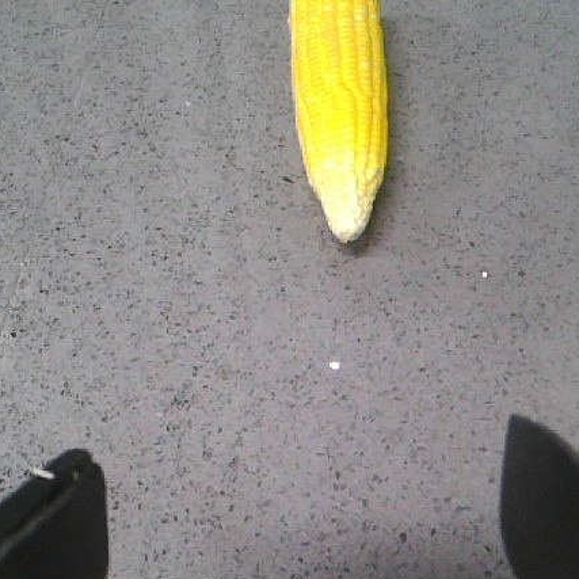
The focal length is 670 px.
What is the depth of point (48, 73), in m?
0.394
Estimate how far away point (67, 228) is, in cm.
33.1
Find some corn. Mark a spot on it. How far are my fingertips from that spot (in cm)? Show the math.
Where the fingertips would meet: at (312, 493), depth ~ 11.7 cm
Corn: at (336, 40), depth ~ 34.1 cm
Forward = object depth - fingertip depth = 34.1 - 11.7 = 22.4 cm
Right of the fingertips ~ 1.8 cm
Down from the fingertips ~ -16.9 cm
Straight-line distance = sqrt(forward**2 + right**2 + down**2) = sqrt(22.4**2 + 1.8**2 + (-16.9)**2) = 28.1 cm
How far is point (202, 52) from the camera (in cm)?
40.6
